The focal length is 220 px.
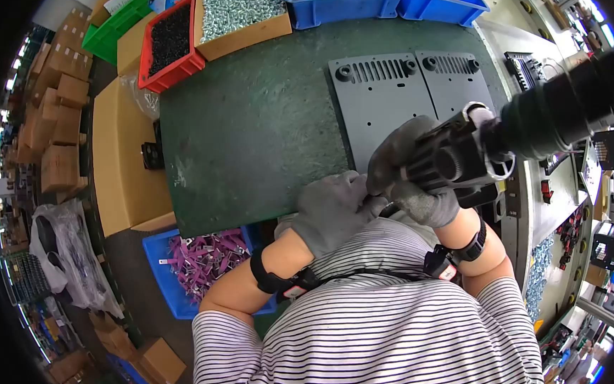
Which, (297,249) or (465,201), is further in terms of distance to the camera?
(297,249)

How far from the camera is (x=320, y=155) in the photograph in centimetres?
31.2

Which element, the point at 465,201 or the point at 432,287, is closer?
the point at 465,201

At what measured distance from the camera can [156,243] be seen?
23.69 inches

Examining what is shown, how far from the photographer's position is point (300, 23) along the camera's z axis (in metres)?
0.29

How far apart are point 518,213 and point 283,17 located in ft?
2.09

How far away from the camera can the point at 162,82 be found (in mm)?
303

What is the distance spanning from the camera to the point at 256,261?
28.7 centimetres

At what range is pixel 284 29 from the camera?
29.2 centimetres

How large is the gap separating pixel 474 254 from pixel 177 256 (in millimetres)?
823

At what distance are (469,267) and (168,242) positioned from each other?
34.58 inches

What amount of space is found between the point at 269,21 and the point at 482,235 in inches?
17.29

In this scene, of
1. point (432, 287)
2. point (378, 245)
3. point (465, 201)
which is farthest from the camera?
point (378, 245)

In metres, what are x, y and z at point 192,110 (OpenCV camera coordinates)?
(-0.204, -0.143, 0.329)

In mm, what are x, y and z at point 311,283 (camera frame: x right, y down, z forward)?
(6, 138, 309)

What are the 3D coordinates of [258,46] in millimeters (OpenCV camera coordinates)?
(-88, -254, 313)

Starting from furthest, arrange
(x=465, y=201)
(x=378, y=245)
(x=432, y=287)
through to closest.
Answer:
1. (x=378, y=245)
2. (x=432, y=287)
3. (x=465, y=201)

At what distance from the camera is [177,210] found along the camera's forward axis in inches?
13.36

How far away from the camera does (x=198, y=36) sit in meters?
0.27

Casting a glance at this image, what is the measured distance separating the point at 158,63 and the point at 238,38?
7.29 inches

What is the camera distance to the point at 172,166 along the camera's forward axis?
0.33 meters

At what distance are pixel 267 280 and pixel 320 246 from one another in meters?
0.09
